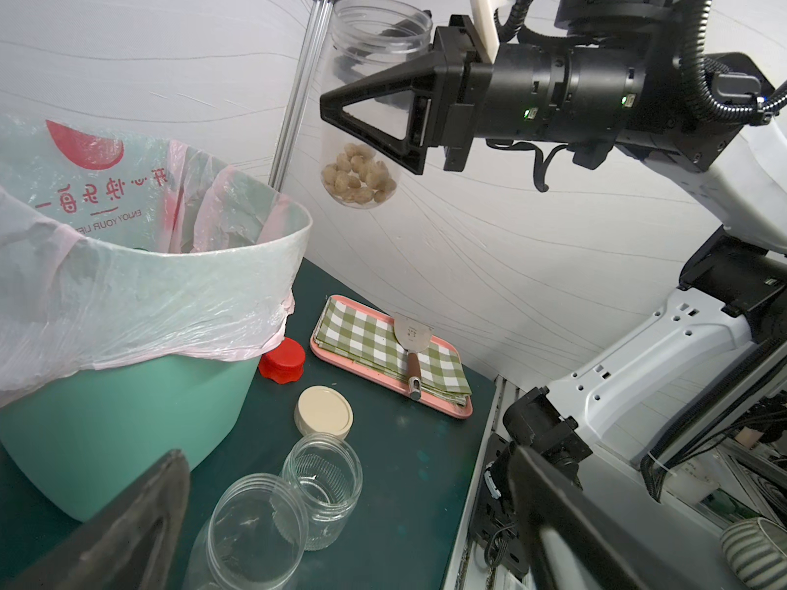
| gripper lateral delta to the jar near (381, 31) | Right 0.8 inches. |
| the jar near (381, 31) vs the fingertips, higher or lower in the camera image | Higher. |
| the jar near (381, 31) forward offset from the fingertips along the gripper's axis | 6.9 inches. |
